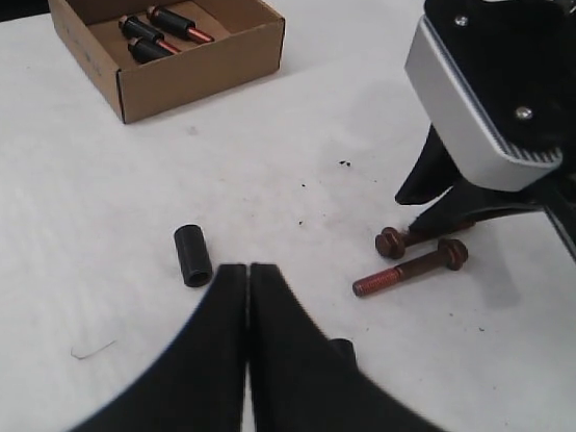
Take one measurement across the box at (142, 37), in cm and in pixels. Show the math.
True size ~ 16.2 cm
Edges: (74, 56), (265, 4)
Size in the image = sqrt((265 - 74)**2 + (56 - 4)**2) = 198 px
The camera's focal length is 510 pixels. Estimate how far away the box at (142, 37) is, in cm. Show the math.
Distance = focal length * true size / size in the image = 510 * 16.2 / 198 = 41.7 cm
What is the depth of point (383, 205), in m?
0.344
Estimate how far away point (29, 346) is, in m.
0.264
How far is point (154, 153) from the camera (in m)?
0.363
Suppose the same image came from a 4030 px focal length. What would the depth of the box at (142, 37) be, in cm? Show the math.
Distance = focal length * true size / size in the image = 4030 * 16.2 / 198 = 329.7 cm
